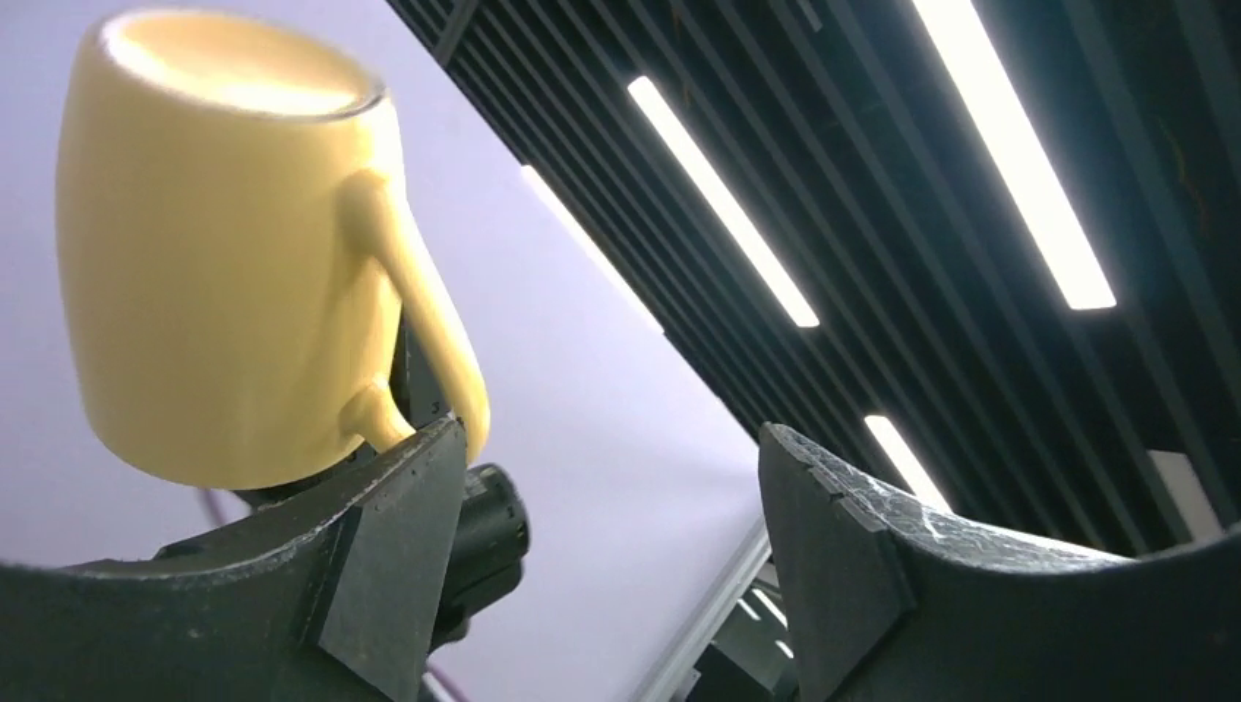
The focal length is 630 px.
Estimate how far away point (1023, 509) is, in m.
2.75
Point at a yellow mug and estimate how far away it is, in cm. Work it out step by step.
Pixel: (243, 255)
Edges: (60, 267), (412, 221)
Span in the image = √((412 − 60)² + (267 − 221)²) = 355 px
Physical span ≈ 7.6 cm
Distance from the camera = focal length × physical span ÷ span in the image = 630 × 7.6 ÷ 355 = 13.5 cm
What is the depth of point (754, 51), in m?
1.87
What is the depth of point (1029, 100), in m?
1.45
